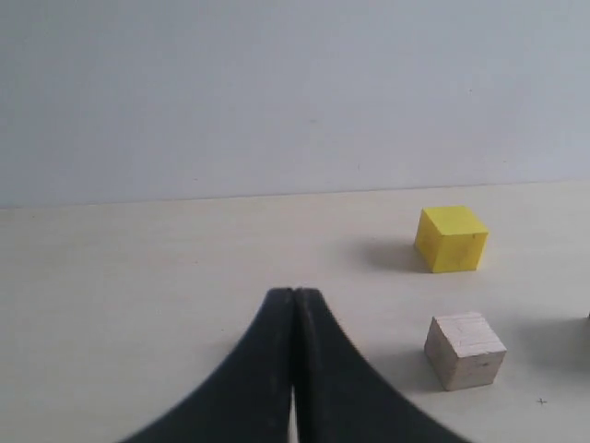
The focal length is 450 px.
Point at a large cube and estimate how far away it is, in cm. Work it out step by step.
Location: (464, 350)
Endpoints: (427, 356), (502, 343)
Apparent span = √((502 − 427)² + (356 − 343)²) = 76 px
Real span ≈ 7.2 cm
Depth = focal length × real span ÷ apparent span = 450 × 7.2 ÷ 76 = 42.6 cm
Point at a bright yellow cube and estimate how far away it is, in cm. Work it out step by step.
Location: (452, 235)
Endpoints: (415, 241), (486, 237)
Apparent span = √((486 − 415)² + (241 − 237)²) = 71 px
Real span ≈ 9.0 cm
Depth = focal length × real span ÷ apparent span = 450 × 9.0 ÷ 71 = 57.0 cm
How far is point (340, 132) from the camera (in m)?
0.674
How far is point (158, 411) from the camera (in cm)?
40.9
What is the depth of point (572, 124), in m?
0.728
